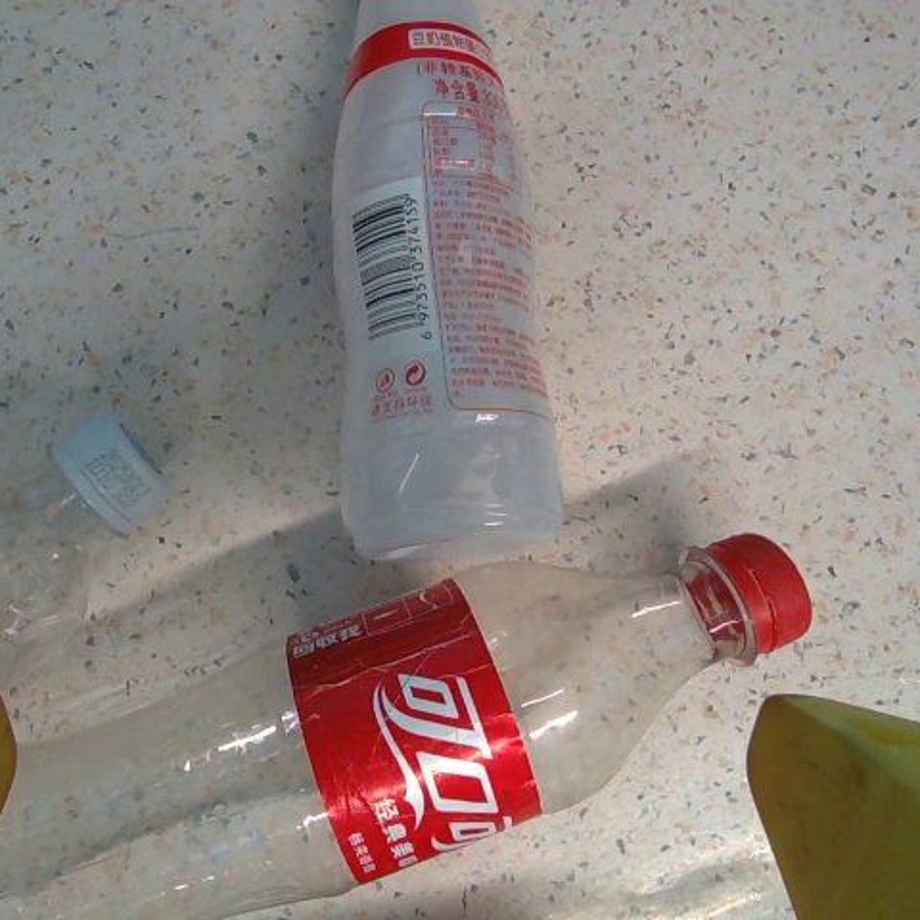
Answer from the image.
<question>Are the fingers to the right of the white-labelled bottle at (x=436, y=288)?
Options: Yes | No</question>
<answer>No</answer>
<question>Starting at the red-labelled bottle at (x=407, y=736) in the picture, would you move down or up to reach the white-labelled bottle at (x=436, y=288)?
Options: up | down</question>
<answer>up</answer>
